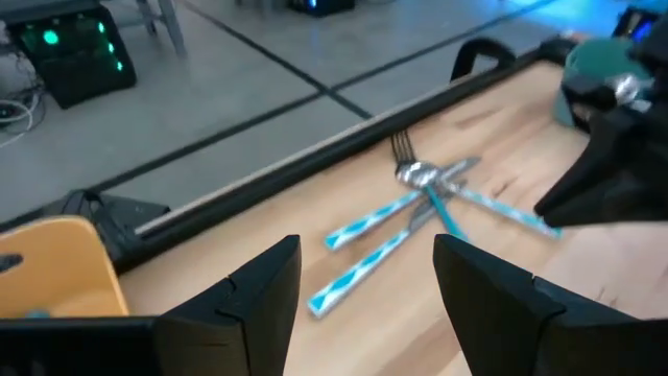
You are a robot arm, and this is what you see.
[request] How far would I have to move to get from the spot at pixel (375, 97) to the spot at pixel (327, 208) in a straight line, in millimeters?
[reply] 1893 millimeters
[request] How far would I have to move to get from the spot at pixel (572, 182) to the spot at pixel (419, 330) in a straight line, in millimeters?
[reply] 156 millimeters
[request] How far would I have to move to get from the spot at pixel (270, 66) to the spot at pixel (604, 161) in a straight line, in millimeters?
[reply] 2499 millimeters
